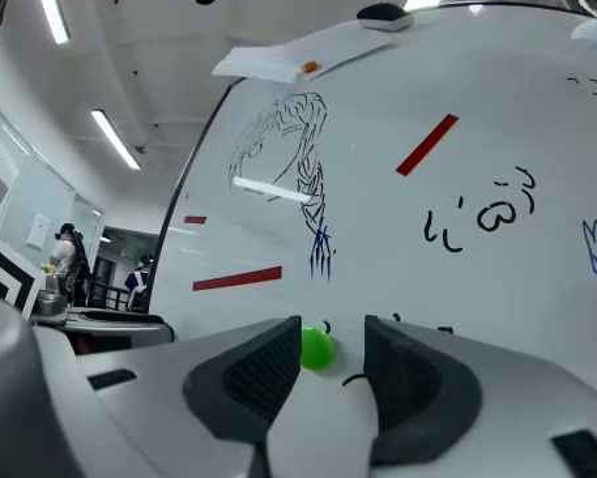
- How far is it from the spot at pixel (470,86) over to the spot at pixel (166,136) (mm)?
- 4419 mm
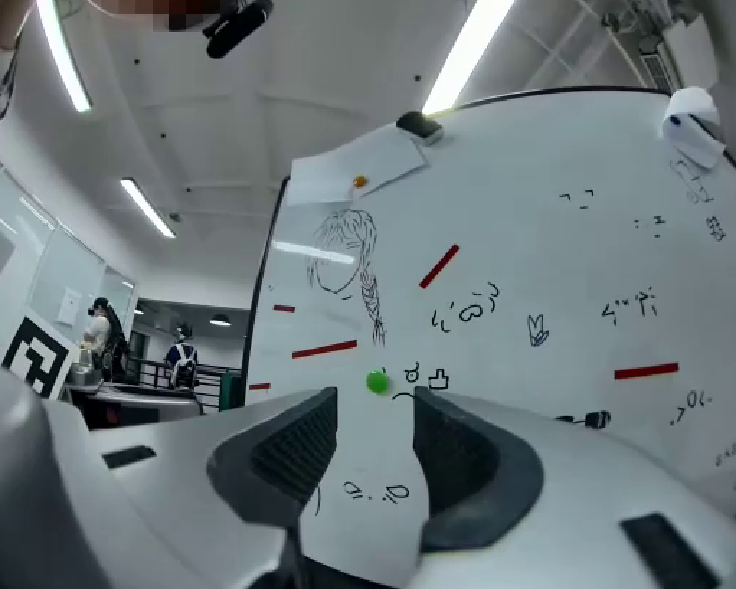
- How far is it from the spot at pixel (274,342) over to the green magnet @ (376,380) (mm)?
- 222 mm
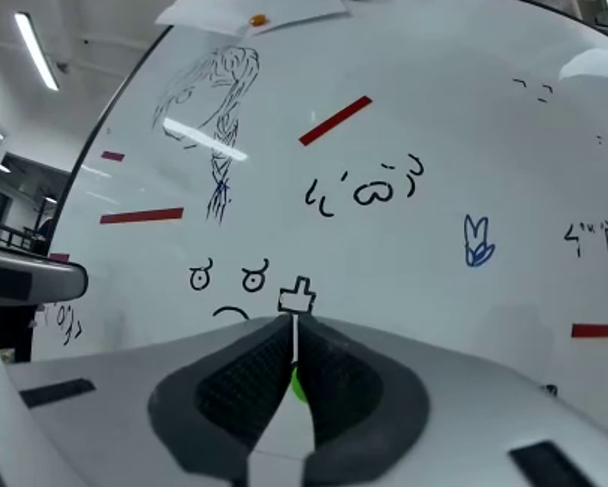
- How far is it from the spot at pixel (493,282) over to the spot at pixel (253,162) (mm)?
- 208 mm
